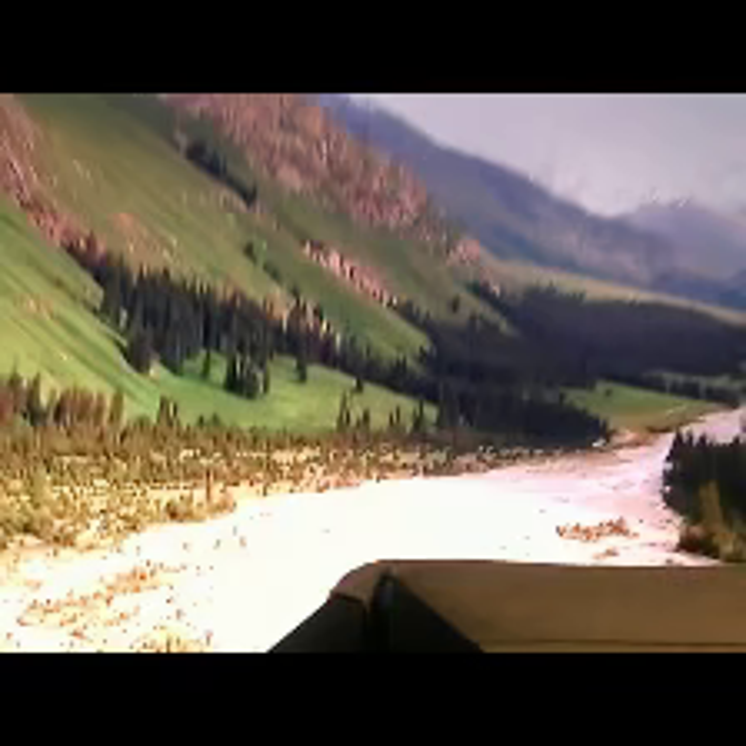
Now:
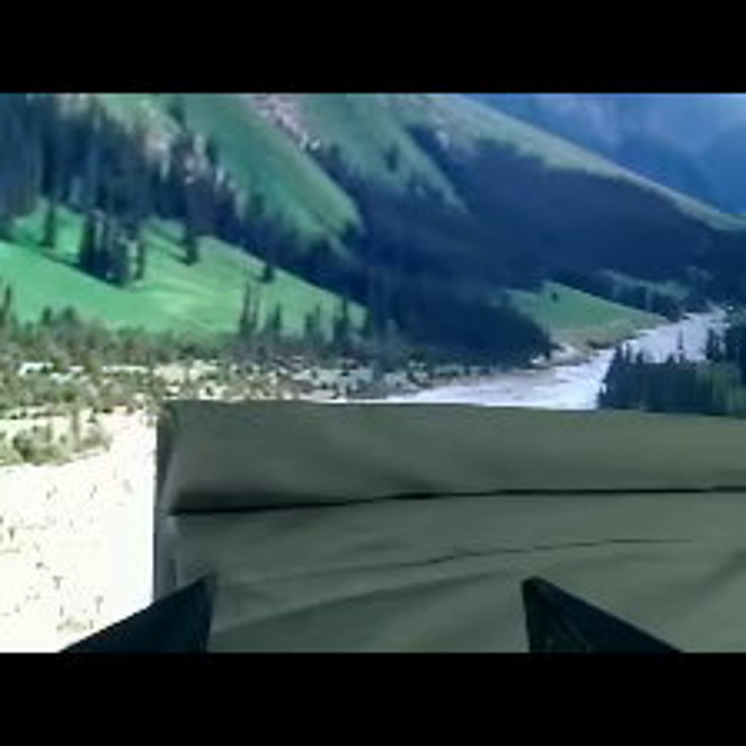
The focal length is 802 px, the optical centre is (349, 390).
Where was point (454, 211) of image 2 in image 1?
[509, 336]
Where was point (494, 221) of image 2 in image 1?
[543, 339]
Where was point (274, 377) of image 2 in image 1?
[364, 460]
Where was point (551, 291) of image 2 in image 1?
[604, 389]
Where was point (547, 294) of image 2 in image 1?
[601, 391]
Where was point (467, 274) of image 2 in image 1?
[524, 380]
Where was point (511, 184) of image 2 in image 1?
[554, 311]
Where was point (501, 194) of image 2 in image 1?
[547, 319]
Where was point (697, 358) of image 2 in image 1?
out of view
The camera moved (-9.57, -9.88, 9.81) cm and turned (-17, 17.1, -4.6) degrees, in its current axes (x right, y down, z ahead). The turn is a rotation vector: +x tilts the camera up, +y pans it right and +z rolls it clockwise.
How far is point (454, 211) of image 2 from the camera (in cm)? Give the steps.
Match in image 1: (509, 336)
Lens distortion: small
With the camera's turn undone = (509, 336) rotated by (17, -17.1, 4.6) degrees = (282, 90)
Disparity in x = 282 − 454 = -172 px
Pixels from centre = 282 − 349 = -67 px
Depth = (focal length × move right − pixels from centre × move ahead) / disparity = (802 × (-9.57) − (-67) × 9.81) / (-172) = (-7675.14 − (-657.27)) / (-172) = -7017.87 / (-172) = 40.8 cm
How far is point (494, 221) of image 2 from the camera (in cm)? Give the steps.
Match in image 1: (543, 339)
Lens distortion: small
With the camera's turn undone = (543, 339) rotated by (17, -17.1, 4.6) degrees = (316, 99)
Disparity in x = 316 − 494 = -178 px
Pixels from centre = 316 − 349 = -33 px
Depth = (focal length × move right − pixels from centre × move ahead) / disparity = (802 × (-9.57) − (-33) × 9.81) / (-178) = (-7675.14 − (-323.73)) / (-178) = -7351.41 / (-178) = 41.3 cm
